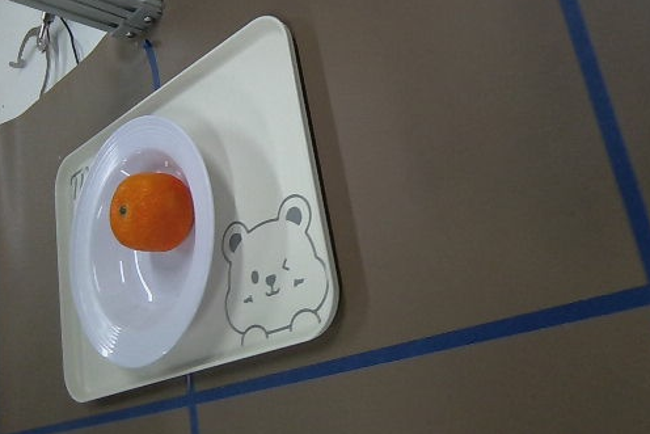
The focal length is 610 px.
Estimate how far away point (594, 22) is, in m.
0.345
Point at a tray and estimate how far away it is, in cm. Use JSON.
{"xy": [278, 126], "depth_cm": 49.4}
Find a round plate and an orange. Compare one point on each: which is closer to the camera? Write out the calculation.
Round plate: at (121, 316), depth ≈ 59.6 cm
Orange: at (151, 214), depth ≈ 50.6 cm
Comparison: 50.6 < 59.6
Answer: orange
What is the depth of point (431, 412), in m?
0.380
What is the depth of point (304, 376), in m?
0.447
